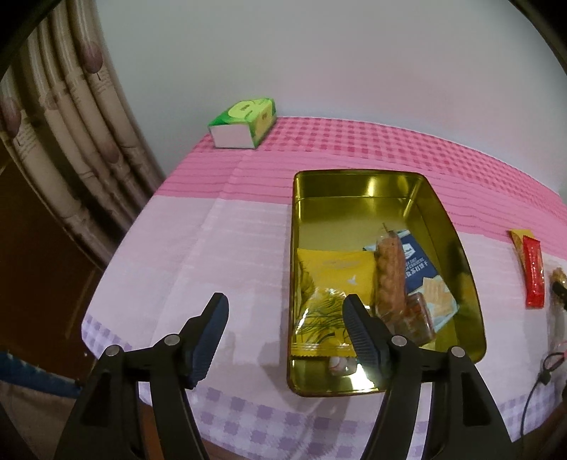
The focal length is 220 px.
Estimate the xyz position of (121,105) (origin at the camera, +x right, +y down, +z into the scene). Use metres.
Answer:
(-0.553, -0.459, 0.477)

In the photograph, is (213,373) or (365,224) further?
(365,224)

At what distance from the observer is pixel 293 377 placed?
13.2cm

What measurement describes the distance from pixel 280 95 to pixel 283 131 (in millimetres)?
109

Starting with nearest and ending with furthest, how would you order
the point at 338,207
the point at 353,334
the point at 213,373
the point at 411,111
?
the point at 353,334 → the point at 213,373 → the point at 338,207 → the point at 411,111

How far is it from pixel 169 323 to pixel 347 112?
1.722 feet

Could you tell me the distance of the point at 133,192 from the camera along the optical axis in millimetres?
659

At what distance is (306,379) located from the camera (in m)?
0.164

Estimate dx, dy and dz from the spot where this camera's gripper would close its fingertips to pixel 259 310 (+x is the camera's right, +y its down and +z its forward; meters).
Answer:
(-0.024, 0.037, 0.082)

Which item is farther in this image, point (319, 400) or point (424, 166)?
point (424, 166)

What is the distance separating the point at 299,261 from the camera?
0.637 feet

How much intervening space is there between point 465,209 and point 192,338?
0.381 m

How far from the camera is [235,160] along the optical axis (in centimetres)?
37.5

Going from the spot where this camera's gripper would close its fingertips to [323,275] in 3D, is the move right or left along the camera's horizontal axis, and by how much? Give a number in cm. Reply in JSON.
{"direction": "right", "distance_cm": 3.3}

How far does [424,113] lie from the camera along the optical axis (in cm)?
35.8

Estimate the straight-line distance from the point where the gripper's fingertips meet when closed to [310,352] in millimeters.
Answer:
60

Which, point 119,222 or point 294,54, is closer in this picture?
point 294,54

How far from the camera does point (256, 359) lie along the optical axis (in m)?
0.182

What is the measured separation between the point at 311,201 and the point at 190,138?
0.531 meters

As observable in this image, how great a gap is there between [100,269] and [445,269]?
937 millimetres

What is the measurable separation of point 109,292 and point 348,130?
0.528 m

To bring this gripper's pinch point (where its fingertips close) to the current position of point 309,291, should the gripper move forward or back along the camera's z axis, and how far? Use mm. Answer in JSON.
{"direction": "forward", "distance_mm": 40}

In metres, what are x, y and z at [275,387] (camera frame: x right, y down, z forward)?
(-0.008, 0.133, 0.164)

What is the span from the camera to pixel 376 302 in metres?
0.152

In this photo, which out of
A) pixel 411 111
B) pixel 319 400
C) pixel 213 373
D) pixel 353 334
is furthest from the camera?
pixel 411 111

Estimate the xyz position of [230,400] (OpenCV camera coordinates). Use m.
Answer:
(-0.049, 0.148, 0.157)

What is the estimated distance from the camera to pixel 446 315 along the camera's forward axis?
0.526ft
